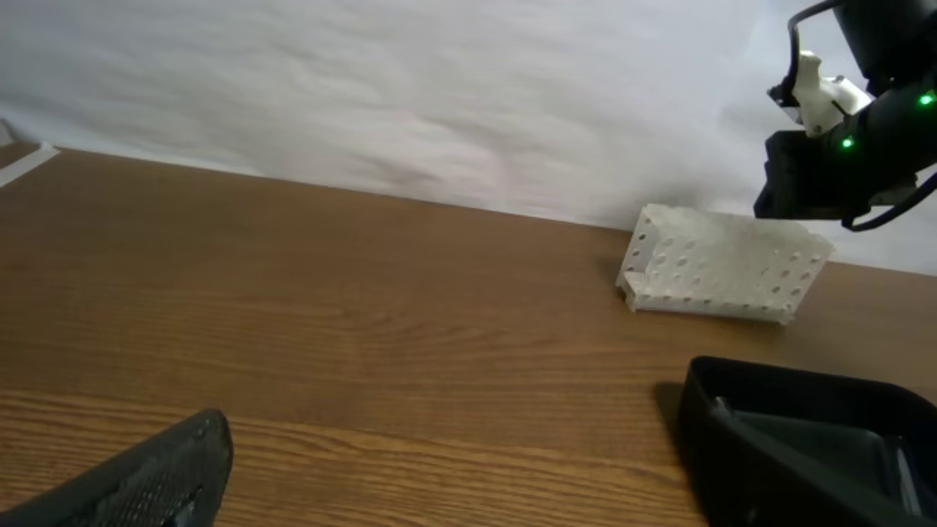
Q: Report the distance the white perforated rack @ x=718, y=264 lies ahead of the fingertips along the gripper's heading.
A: About 35.4 cm, forward only.
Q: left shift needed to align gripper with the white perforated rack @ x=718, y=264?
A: No
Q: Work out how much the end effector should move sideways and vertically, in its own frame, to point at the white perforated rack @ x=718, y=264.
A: It's 22.9 cm to the right and 13.0 cm down in the gripper's frame.
